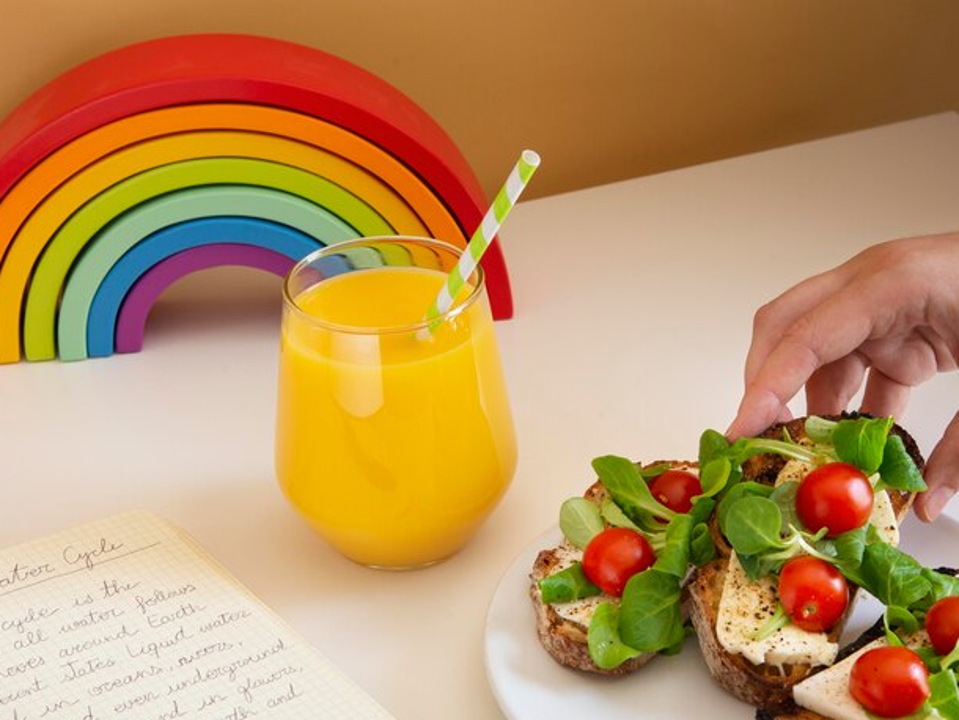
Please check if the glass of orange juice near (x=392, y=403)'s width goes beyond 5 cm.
yes

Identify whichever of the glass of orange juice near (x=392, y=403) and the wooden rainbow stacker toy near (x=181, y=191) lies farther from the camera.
the wooden rainbow stacker toy

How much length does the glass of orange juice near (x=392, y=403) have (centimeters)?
11.6 cm

